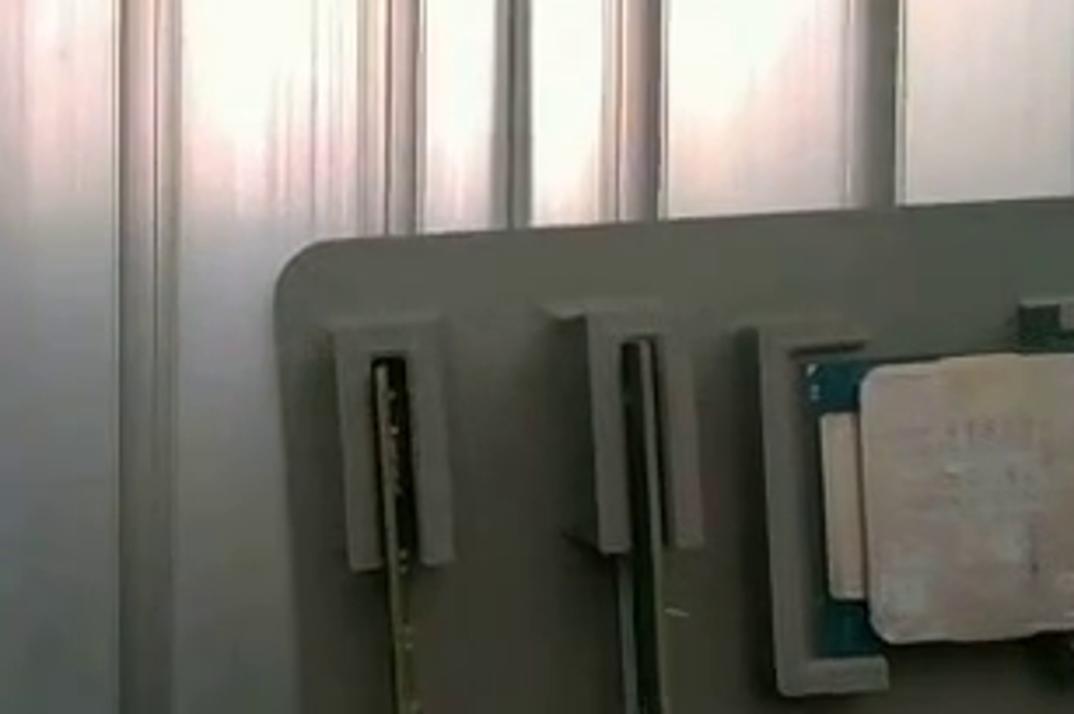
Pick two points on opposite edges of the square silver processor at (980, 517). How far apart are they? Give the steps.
Real span ~ 4.3 cm
Endpoints: (973, 359), (986, 638)
Span in pixels = sqrt((986 - 973)**2 + (638 - 359)**2) = 279 px
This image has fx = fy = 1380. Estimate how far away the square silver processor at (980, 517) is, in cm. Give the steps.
Distance = focal length * real span / span in pixels = 1380 * 4.3 / 279 = 21.3 cm
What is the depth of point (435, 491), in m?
0.198
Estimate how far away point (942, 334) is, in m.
0.221
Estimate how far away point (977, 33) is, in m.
0.228
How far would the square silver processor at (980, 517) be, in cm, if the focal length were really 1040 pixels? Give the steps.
Distance = focal length * real span / span in pixels = 1040 * 4.3 / 279 = 16.0 cm
